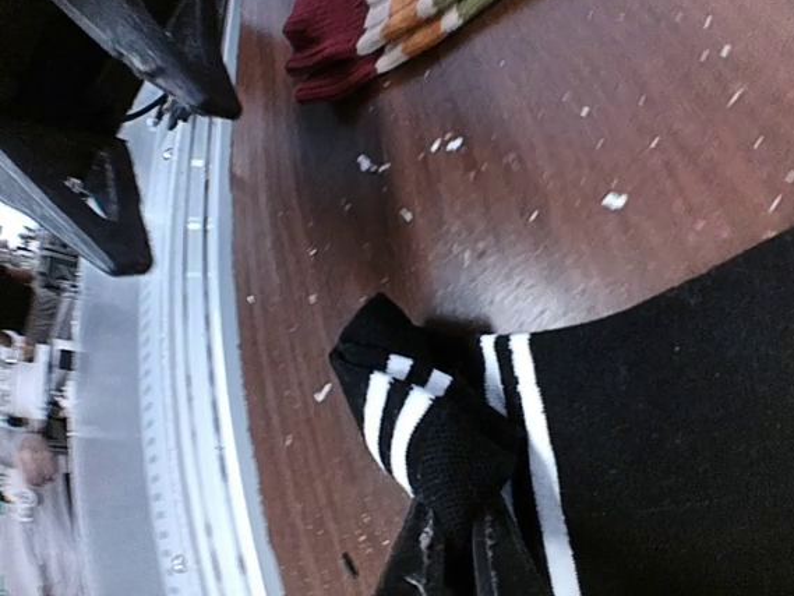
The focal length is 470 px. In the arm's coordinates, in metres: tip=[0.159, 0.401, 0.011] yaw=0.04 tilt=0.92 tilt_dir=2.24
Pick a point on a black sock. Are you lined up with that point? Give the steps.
Black sock: pixel (702, 450)
Going straight down, the gripper lands at: (479, 505)
Error right in the picture ~ 0.051 m
Error up in the picture ~ 0.014 m
Picture right, in the arm's axes = (cos(yaw), sin(yaw)) = (cos(0.04), sin(0.04)) = (0.999, 0.040)
Picture up, in the arm's axes = (-sin(yaw), cos(yaw)) = (-0.040, 0.999)
Move = error right * picture right + error up * picture up = 0.051 * (0.999, 0.040) + 0.014 * (-0.040, 0.999) = (0.050, 0.016) m
Target = tip + move = (0.159, 0.401) + (0.050, 0.016) = (0.209, 0.417) m
Distance to move = sqrt(0.050**2 + 0.016**2) = 0.052 m
Lined up (within 0.02 m)? 0.052 >= 0.02, so no
